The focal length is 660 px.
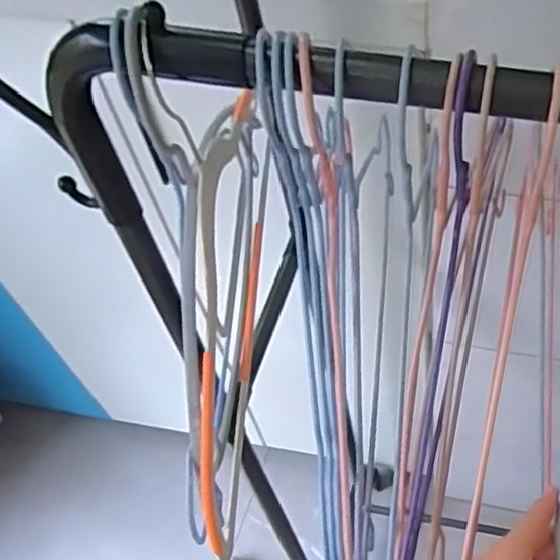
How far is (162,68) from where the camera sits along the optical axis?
387 mm

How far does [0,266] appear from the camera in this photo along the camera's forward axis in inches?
54.81

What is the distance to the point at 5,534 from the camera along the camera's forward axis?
80.06 inches

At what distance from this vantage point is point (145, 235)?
51.7 cm

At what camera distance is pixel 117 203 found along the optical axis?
1.617ft

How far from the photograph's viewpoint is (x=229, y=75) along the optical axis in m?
0.409

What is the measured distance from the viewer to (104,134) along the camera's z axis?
1.525 ft

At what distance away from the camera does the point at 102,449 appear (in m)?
2.101

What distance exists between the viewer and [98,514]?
7.477 ft
